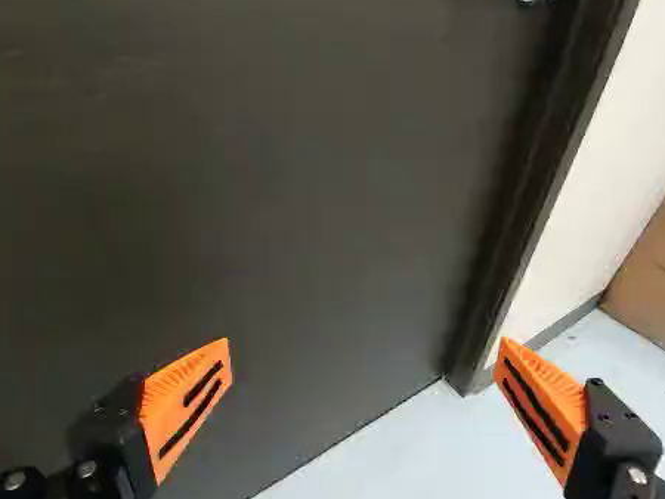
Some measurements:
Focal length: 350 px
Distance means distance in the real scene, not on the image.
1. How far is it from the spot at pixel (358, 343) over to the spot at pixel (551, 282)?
0.545 metres
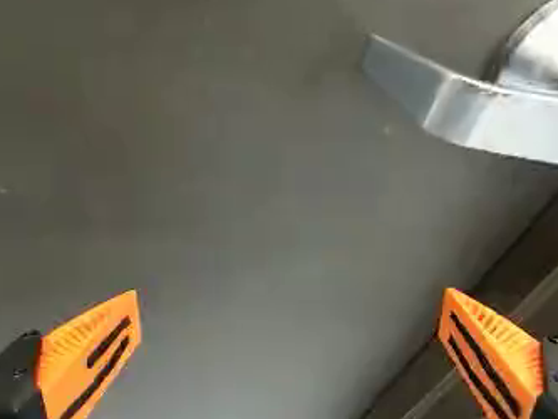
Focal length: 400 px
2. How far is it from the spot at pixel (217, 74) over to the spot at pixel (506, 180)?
0.190 metres
